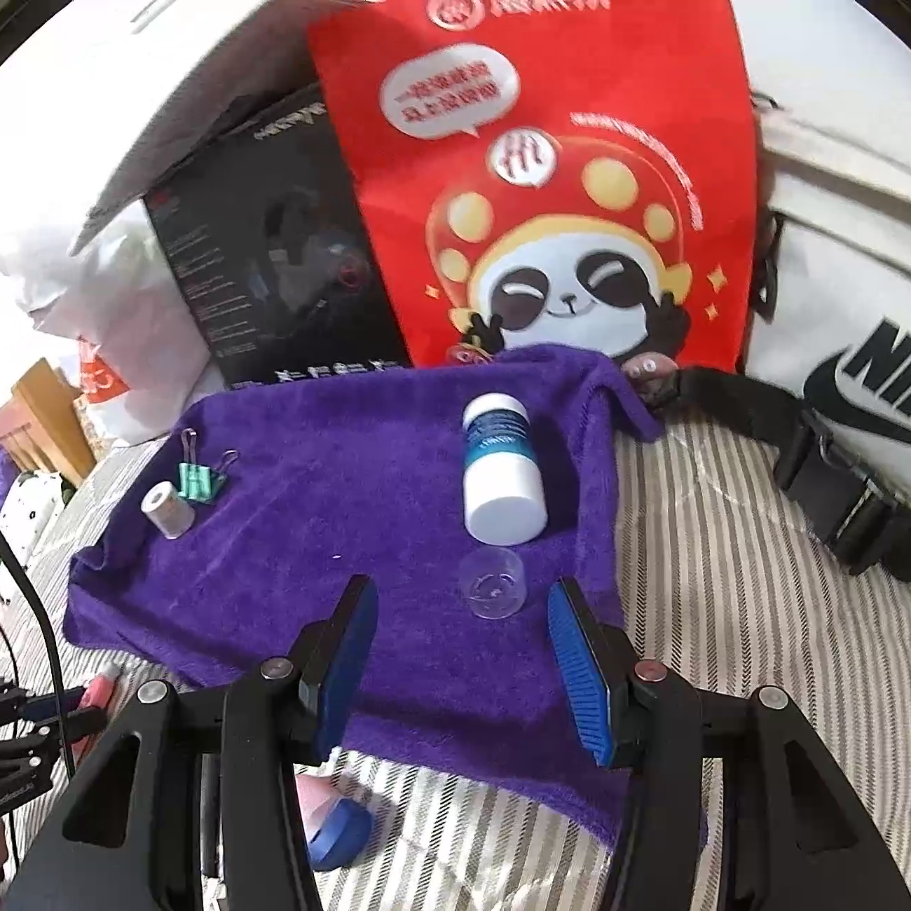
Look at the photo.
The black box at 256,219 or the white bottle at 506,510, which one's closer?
That would be the white bottle.
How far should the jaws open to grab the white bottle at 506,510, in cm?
Around 3.4 centimetres across.
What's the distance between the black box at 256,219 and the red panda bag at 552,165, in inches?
The distance is about 8.2 inches.
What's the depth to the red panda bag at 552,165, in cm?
Approximately 17.7 centimetres.
